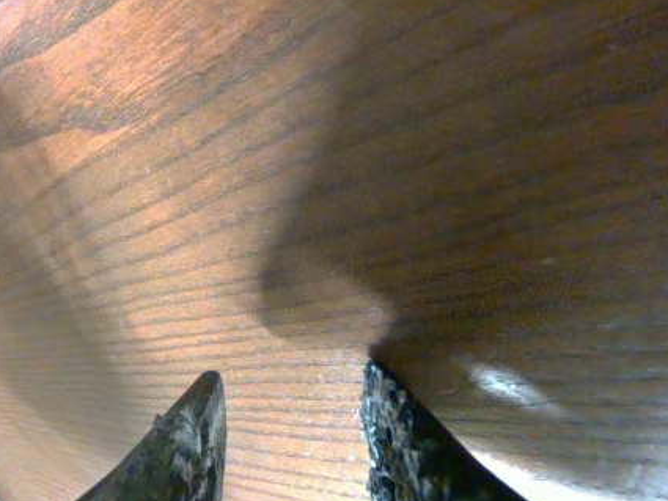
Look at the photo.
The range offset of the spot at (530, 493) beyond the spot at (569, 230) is 23 millimetres.
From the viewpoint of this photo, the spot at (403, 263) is 82 millimetres away.
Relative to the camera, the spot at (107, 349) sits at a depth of 149 millimetres.
